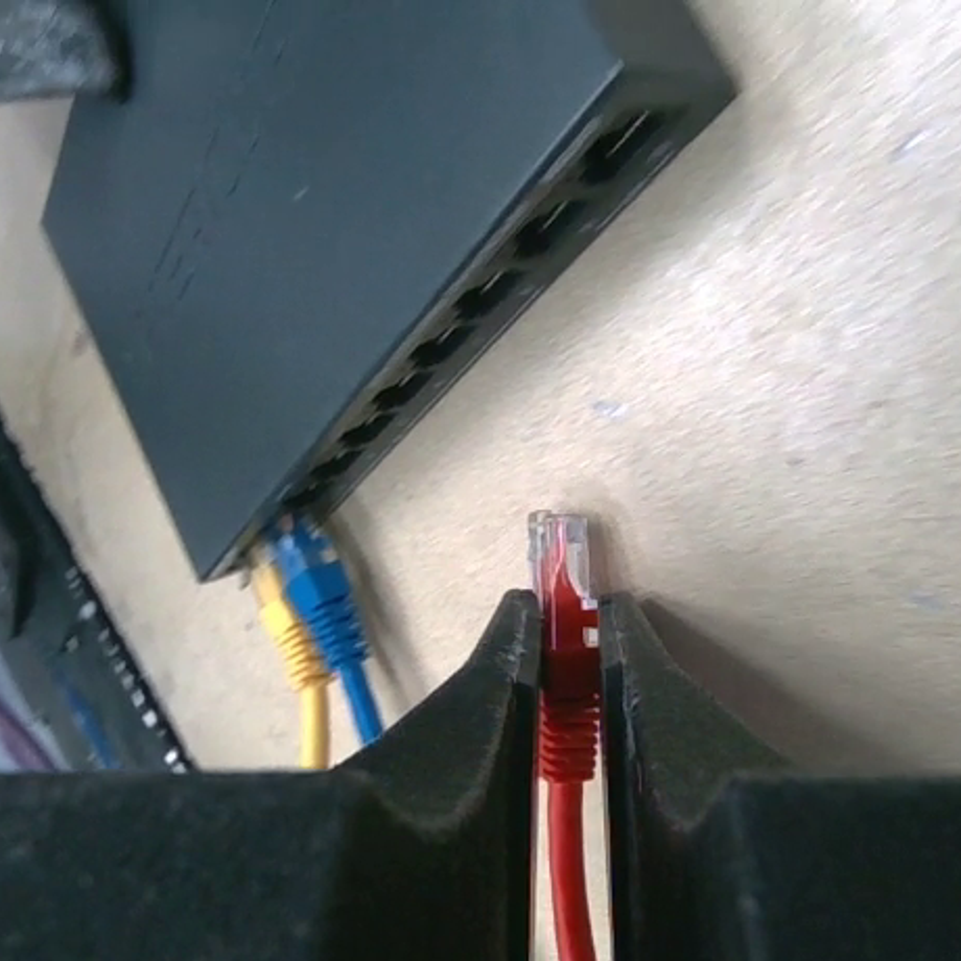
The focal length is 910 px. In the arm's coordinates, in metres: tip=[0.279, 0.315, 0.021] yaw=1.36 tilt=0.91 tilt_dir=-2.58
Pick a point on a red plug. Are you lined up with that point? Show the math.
Red plug: pixel (567, 560)
Going straight down, the gripper lands at: (615, 655)
Offset right in the image ≈ -0.003 m
Offset up in the image ≈ 0.018 m
Image right, in the arm's axes = (cos(yaw), sin(yaw)) = (cos(1.36), sin(1.36)) = (0.209, 0.978)
Image up, in the arm's axes = (-sin(yaw), cos(yaw)) = (-0.978, 0.209)
Move = offset right × image right + offset up × image up = -0.003 × (0.209, 0.978) + 0.018 × (-0.978, 0.209) = (-0.018, 0.001) m
Target = tip + move = (0.279, 0.315) + (-0.018, 0.001) = (0.261, 0.316) m
Distance to move = √((-0.018)² + 0.001²) = 0.018 m
Lined up (within 0.02 m)? 0.018 < 0.02, so yes
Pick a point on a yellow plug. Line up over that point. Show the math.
Yellow plug: pixel (289, 640)
Going straight down, the gripper lands at: (615, 655)
Offset right in the image ≈ -0.083 m
Offset up in the image ≈ -0.014 m
Image right, in the arm's axes = (cos(yaw), sin(yaw)) = (cos(1.36), sin(1.36)) = (0.209, 0.978)
Image up, in the arm's axes = (-sin(yaw), cos(yaw)) = (-0.978, 0.209)
Move = offset right × image right + offset up × image up = -0.083 × (0.209, 0.978) + (-0.014) × (-0.978, 0.209) = (-0.004, -0.084) m
Target = tip + move = (0.279, 0.315) + (-0.004, -0.084) = (0.275, 0.231) m
Distance to move = √((-0.004)² + (-0.084)²) = 0.084 m
Lined up before the move (within 0.02 m)? 0.084 ≥ 0.02, so no
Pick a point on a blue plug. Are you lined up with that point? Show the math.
Blue plug: pixel (322, 594)
Going straight down, the gripper lands at: (615, 655)
Offset right in the image ≈ -0.068 m
Offset up in the image ≈ 0.000 m
Image right, in the arm's axes = (cos(yaw), sin(yaw)) = (cos(1.36), sin(1.36)) = (0.209, 0.978)
Image up, in the arm's axes = (-sin(yaw), cos(yaw)) = (-0.978, 0.209)
Move = offset right × image right + offset up × image up = -0.068 × (0.209, 0.978) + 0.000 × (-0.978, 0.209) = (-0.014, -0.067) m
Target = tip + move = (0.279, 0.315) + (-0.014, -0.067) = (0.265, 0.248) m
Distance to move = √((-0.014)² + (-0.067)²) = 0.068 m
Lined up (within 0.02 m)? 0.068 ≥ 0.02, so no
